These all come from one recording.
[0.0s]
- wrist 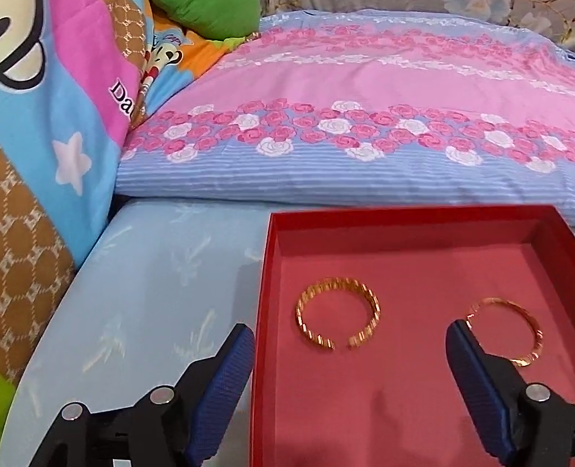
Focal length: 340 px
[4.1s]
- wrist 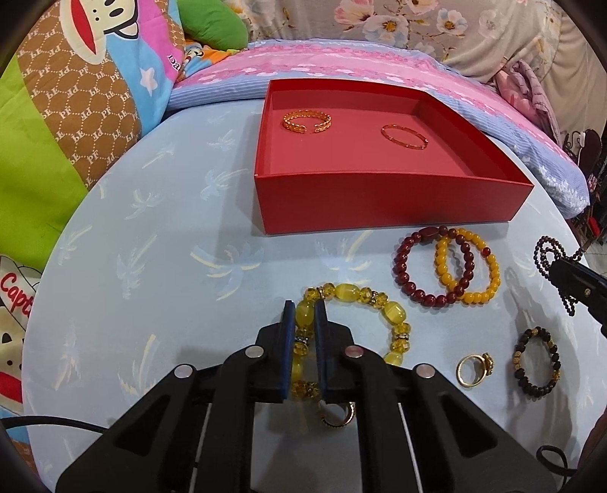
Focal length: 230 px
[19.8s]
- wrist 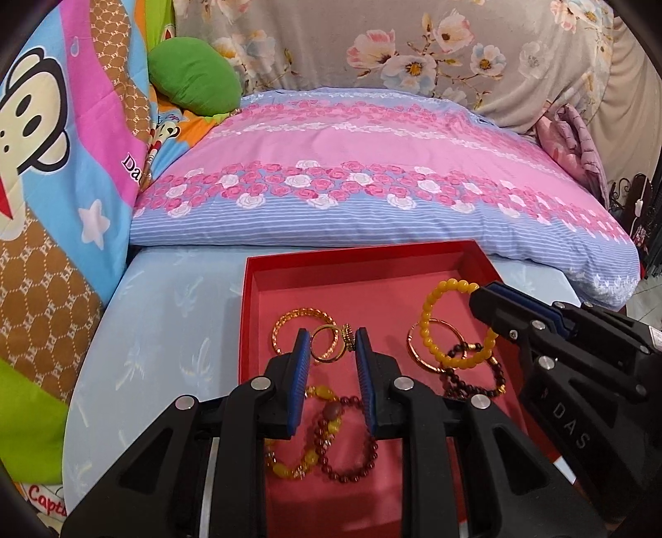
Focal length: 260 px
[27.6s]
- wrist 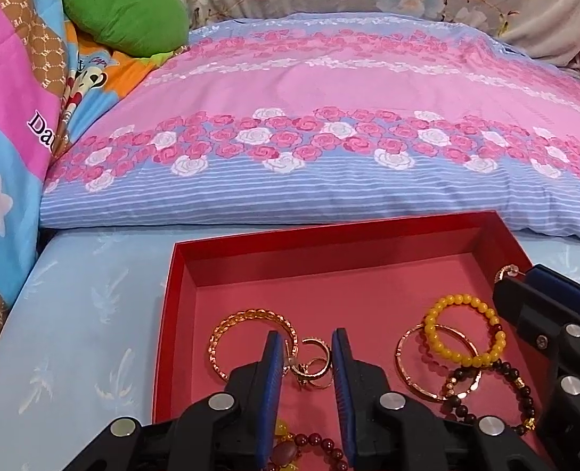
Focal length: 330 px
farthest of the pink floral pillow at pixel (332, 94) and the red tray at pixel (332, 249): the pink floral pillow
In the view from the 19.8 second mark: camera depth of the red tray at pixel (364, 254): 0.24 m
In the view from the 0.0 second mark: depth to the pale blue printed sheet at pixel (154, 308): 0.26 m
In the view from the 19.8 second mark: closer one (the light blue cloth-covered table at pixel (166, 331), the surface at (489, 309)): the surface at (489, 309)
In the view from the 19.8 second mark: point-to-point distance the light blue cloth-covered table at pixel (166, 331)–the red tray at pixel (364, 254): 0.22 m
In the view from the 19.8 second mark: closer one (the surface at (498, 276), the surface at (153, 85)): the surface at (498, 276)
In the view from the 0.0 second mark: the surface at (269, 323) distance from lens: 0.21 m
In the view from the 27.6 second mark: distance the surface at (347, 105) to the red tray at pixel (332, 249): 0.23 m
